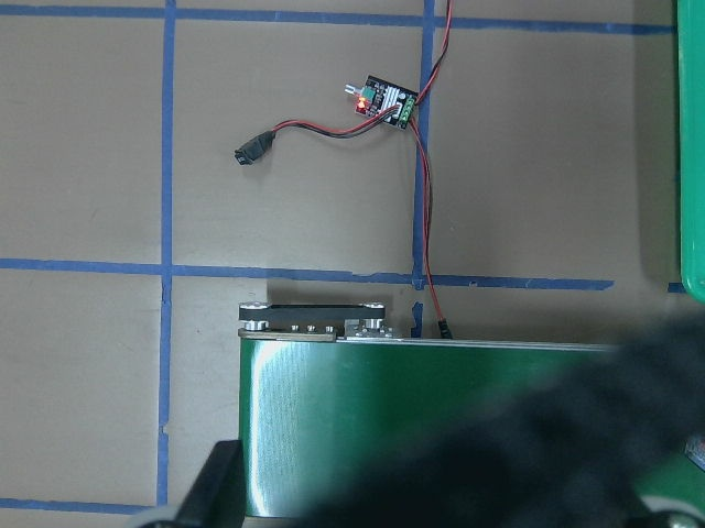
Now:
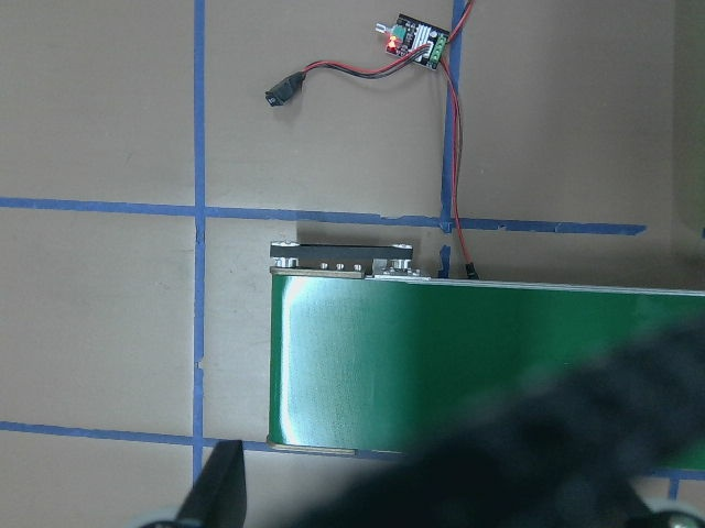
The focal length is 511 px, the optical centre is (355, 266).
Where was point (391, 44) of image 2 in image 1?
[361, 105]
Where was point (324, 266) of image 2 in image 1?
[295, 328]
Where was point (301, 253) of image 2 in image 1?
[271, 315]
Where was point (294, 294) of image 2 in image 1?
[264, 358]
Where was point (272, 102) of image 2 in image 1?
[241, 161]
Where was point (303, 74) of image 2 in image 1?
[273, 133]
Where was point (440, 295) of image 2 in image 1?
[413, 357]
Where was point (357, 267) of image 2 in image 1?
[329, 329]
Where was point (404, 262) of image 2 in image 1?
[376, 321]
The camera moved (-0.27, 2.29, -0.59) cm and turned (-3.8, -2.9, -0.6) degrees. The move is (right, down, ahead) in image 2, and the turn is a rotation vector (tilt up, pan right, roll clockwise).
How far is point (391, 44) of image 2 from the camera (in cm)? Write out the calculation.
Match in image 1: (361, 105)
Lens distortion: small
Corrected for the turn = (361, 105) rotated by (3.8, 2.9, 0.6) degrees = (389, 67)
Shift in y = 67 - 44 = 23 px
Pixels from centre = 67 - 266 = -199 px
Depth = (focal length * move down - pixels from centre * move ahead) / shift = (511 * 2.29 - (-199) * (-0.59)) / 23 = (1170.19 - 117.41) / 23 = 1052.78 / 23 = 45.8 cm
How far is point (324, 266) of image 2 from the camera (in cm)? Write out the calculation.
Match in image 1: (295, 328)
Lens distortion: small
Corrected for the turn = (295, 328) rotated by (3.8, 2.9, 0.6) degrees = (321, 293)
Shift in y = 293 - 266 = 27 px
Pixels from centre = 293 - 266 = 27 px
Depth = (focal length * move down - pixels from centre * move ahead) / shift = (511 * 2.29 - 27 * (-0.59)) / 27 = (1170.19 - (-15.93)) / 27 = 1186.12 / 27 = 43.9 cm
